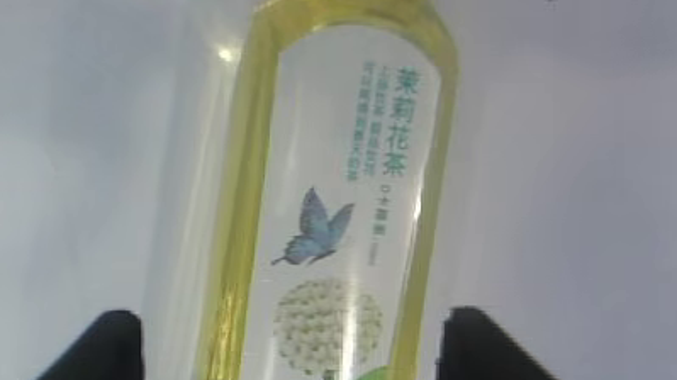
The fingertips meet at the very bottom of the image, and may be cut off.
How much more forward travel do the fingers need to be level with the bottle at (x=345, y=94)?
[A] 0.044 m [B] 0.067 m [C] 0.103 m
[C]
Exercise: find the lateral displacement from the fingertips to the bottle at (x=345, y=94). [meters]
right 0.015 m
